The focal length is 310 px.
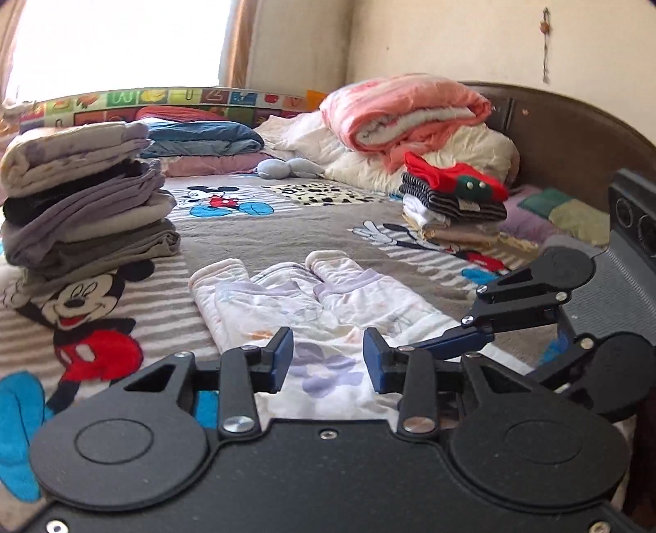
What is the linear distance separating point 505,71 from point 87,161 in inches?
60.51

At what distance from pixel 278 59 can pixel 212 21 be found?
1.628 feet

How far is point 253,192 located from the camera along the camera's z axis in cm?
82.5

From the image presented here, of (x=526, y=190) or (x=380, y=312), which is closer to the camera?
(x=380, y=312)

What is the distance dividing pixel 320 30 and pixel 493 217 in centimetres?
179.7

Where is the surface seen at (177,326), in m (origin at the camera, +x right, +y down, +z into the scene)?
(-0.140, 0.057, 0.253)

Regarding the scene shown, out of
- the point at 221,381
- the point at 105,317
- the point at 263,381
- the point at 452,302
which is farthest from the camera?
the point at 452,302

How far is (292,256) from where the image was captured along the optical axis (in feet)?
1.418

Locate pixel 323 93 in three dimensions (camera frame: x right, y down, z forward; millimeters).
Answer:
(-43, -1128, 1800)

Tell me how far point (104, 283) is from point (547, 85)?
154.8 cm

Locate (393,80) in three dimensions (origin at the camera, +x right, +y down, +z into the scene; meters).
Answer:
(0.242, -0.692, 0.991)

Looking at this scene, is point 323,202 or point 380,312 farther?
point 323,202

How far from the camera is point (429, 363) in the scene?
0.285 feet

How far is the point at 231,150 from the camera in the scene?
3.808ft

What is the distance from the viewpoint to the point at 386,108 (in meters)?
0.915

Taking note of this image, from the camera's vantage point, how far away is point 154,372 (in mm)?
74

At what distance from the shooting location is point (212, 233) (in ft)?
1.560

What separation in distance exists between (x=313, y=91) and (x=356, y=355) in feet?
6.369

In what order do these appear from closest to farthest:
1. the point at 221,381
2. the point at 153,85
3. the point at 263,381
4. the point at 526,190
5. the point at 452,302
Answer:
the point at 221,381, the point at 263,381, the point at 452,302, the point at 526,190, the point at 153,85

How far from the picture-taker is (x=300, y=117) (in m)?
1.489

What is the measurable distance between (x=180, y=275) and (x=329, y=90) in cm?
190.4

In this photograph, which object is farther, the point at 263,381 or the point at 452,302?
the point at 452,302

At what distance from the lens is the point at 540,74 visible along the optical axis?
35.17 inches
